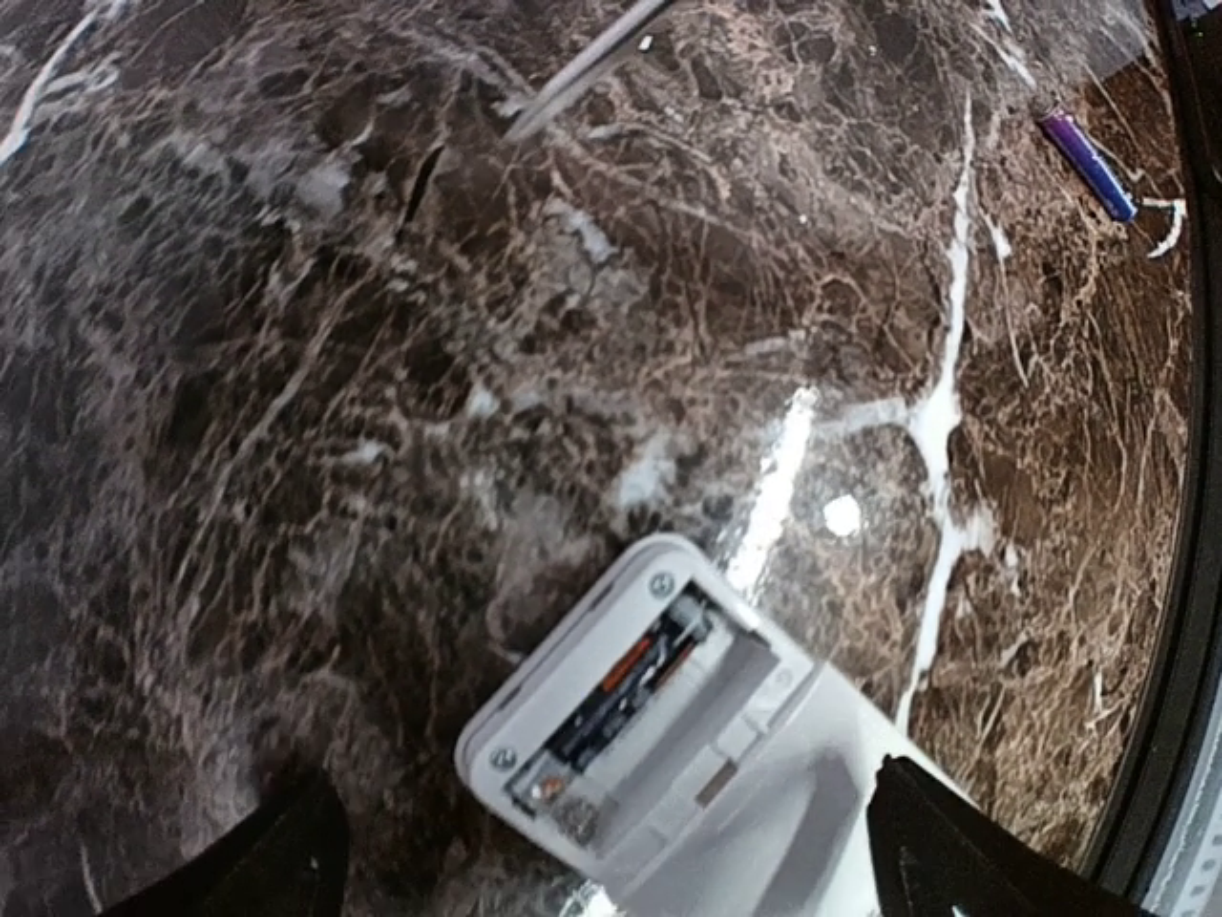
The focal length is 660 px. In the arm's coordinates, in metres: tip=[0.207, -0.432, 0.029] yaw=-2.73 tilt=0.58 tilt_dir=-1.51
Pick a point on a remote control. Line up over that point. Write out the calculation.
Remote control: at (669, 765)
Spot straight below the gripper: (610, 807)
Error right in the image ≈ 0.009 m
Error up in the image ≈ 0.007 m
Image right, in the arm's axes = (cos(yaw), sin(yaw)) = (cos(-2.73), sin(-2.73)) = (-0.916, -0.400)
Image up, in the arm's axes = (-sin(yaw), cos(yaw)) = (0.400, -0.916)
Move = error right · image right + error up · image up = 0.009 · (-0.916, -0.400) + 0.007 · (0.400, -0.916) = (-0.005, -0.010) m
New position = tip + move = (0.207, -0.432) + (-0.005, -0.010) = (0.202, -0.442) m
Distance to move = √((-0.005)² + (-0.010)²) = 0.011 m
Lined up already (within 0.02 m)? 0.011 < 0.02, so yes
